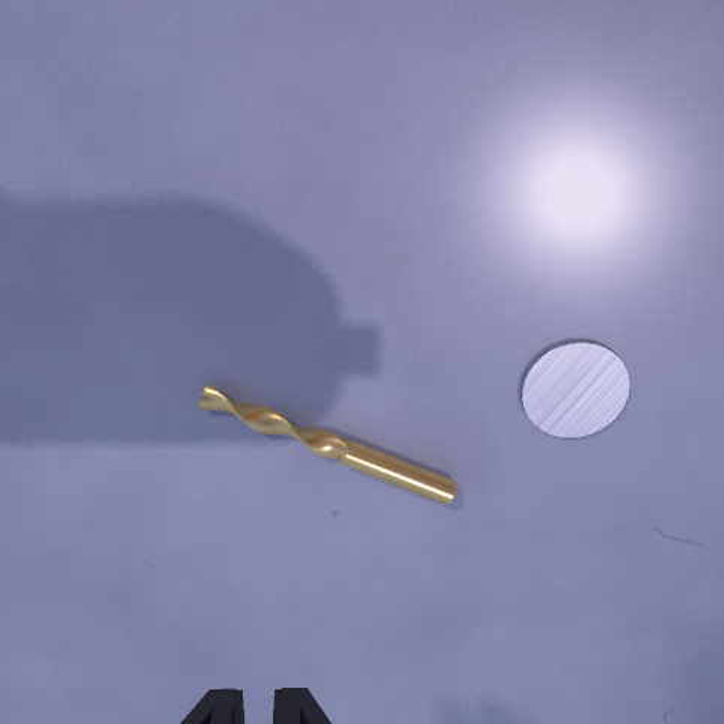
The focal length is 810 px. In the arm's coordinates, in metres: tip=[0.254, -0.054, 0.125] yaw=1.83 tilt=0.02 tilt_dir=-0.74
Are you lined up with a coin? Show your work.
Coin: pixel (575, 388)
Going straight down, the gripper lands at: (285, 446)
Gap right in the image ~ 0.068 m
Gap up in the image ~ 0.016 m
Image right, in the arm's axes = (cos(yaw), sin(yaw)) = (cos(1.83), sin(1.83)) = (-0.256, 0.967)
Image up, in the arm's axes = (-sin(yaw), cos(yaw)) = (-0.967, -0.256)
Move = gap right * image right + gap up * image up = 0.068 * (-0.256, 0.967) + 0.016 * (-0.967, -0.256) = (-0.033, 0.062) m
New position = tip + move = (0.254, -0.054) + (-0.033, 0.062) = (0.221, 0.008) m
Length of the move = sqrt((-0.033)**2 + 0.062**2) = 0.070 m
Lined up (within 0.02 m)? 0.070 >= 0.02, so no
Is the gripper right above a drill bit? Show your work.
Drill bit: pixel (335, 448)
Going straight down, the gripper lands at: (285, 446)
Gap right in the image ~ 0.012 m
Gap up in the image ~ 0.002 m
Image right, in the arm's axes = (cos(yaw), sin(yaw)) = (cos(1.83), sin(1.83)) = (-0.256, 0.967)
Image up, in the arm's axes = (-sin(yaw), cos(yaw)) = (-0.967, -0.256)
Move = gap right * image right + gap up * image up = 0.012 * (-0.256, 0.967) + 0.002 * (-0.967, -0.256) = (-0.005, 0.011) m
New position = tip + move = (0.254, -0.054) + (-0.005, 0.011) = (0.249, -0.043) m
Length of the move = sqrt((-0.005)**2 + 0.011**2) = 0.012 m
Lined up (within 0.02 m)? 0.012 < 0.02, so yes
